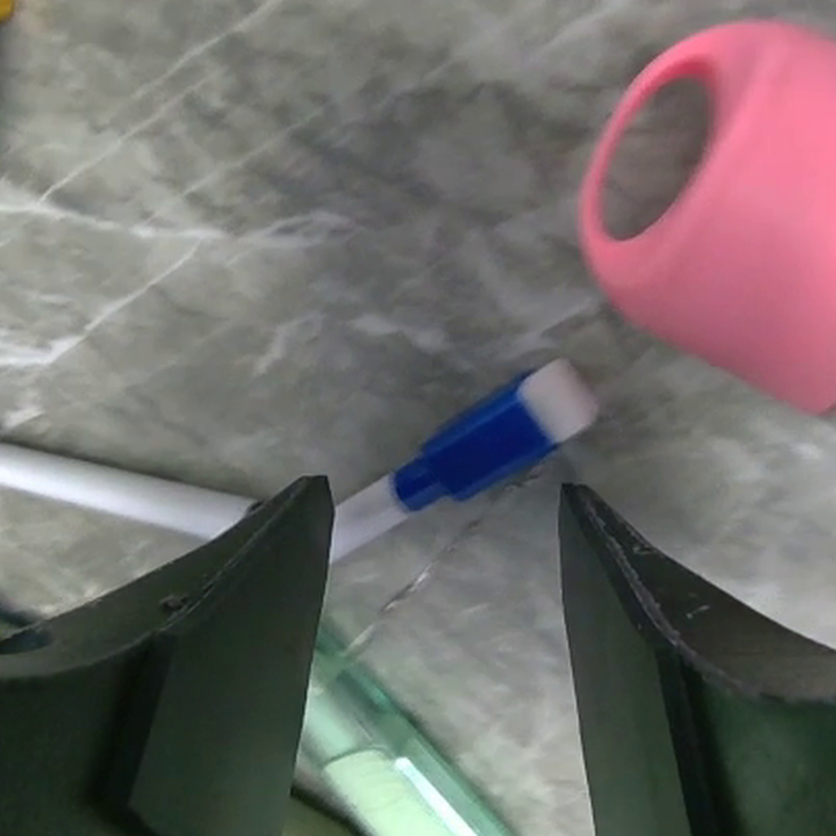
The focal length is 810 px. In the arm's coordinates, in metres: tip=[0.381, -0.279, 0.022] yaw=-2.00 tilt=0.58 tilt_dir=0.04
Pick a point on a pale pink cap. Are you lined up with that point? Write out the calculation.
Pale pink cap: at (830, 209)
Going straight down, the gripper lands at: (445, 500)
Offset right in the image ≈ 0.054 m
Offset up in the image ≈ 0.059 m
Image right, in the arm's axes = (cos(yaw), sin(yaw)) = (cos(-2.00), sin(-2.00)) = (-0.416, -0.909)
Image up, in the arm's axes = (-sin(yaw), cos(yaw)) = (0.909, -0.416)
Move = offset right · image right + offset up · image up = 0.054 · (-0.416, -0.909) + 0.059 · (0.909, -0.416) = (0.031, -0.074) m
Goal = tip + move = (0.381, -0.279) + (0.031, -0.074) = (0.412, -0.353) m
Length of the move = √(0.031² + (-0.074)²) = 0.080 m
Lined up (within 0.02 m)? 0.080 ≥ 0.02, so no
